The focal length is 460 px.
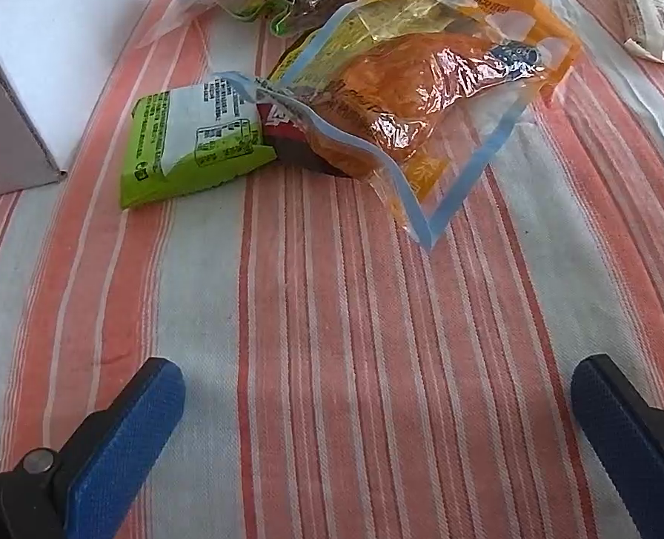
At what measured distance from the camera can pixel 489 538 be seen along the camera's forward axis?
9.5 cm

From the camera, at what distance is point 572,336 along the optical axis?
120 mm

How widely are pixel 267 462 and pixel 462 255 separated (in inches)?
3.29

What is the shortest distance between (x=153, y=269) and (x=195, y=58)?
12.6 cm

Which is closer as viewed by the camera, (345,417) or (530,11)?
(345,417)

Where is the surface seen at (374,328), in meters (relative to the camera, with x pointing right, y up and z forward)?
(0.012, -0.017, 0.128)

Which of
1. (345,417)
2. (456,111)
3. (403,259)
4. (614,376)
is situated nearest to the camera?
(614,376)

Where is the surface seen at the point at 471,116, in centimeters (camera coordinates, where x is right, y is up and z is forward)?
(5.6, 6.1, 16.9)

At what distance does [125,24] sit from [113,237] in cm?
15.8

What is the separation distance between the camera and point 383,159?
124 millimetres

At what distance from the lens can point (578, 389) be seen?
10.5 cm

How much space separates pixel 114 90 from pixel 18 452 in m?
0.176

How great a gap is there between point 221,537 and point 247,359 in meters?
0.051

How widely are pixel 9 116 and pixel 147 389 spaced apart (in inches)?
4.99

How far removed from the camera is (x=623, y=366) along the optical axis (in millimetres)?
112

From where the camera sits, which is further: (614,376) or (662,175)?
(662,175)

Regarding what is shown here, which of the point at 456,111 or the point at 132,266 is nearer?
the point at 132,266

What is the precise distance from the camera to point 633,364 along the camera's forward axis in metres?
0.112

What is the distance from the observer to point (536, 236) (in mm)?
138

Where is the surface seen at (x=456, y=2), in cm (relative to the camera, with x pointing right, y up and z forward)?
(6.1, 13.5, 19.6)

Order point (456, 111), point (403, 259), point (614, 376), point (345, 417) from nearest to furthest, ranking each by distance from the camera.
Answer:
point (614, 376), point (345, 417), point (403, 259), point (456, 111)

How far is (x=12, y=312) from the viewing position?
14.1 cm

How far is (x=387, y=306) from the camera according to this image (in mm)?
131
